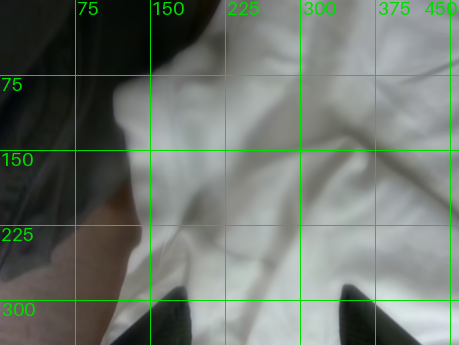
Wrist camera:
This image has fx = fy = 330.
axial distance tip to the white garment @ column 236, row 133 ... 6.1 cm
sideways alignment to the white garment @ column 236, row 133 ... 1.2 cm to the left
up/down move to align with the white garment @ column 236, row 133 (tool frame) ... 3.1 cm up
